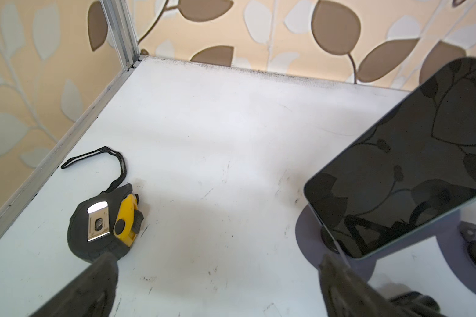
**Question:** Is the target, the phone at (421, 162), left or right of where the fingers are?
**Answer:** That's right.

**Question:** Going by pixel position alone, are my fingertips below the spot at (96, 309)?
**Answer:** No.

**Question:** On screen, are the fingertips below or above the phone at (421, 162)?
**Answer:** In the photo, the fingertips are below the phone at (421, 162).

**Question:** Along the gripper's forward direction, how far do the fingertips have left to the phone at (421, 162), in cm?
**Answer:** 6.2 cm or so.

